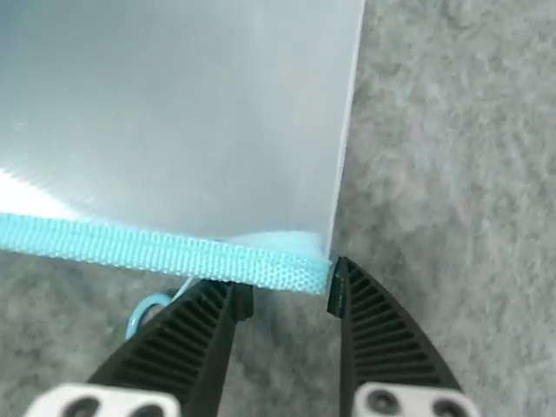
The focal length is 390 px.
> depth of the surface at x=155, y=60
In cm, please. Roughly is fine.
14
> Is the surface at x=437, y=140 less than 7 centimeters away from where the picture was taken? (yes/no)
No
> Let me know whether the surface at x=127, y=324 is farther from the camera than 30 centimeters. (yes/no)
No
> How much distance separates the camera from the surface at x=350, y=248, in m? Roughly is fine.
0.15
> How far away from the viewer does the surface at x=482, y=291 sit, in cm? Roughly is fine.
17
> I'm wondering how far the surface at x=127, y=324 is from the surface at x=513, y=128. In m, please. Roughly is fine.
0.18
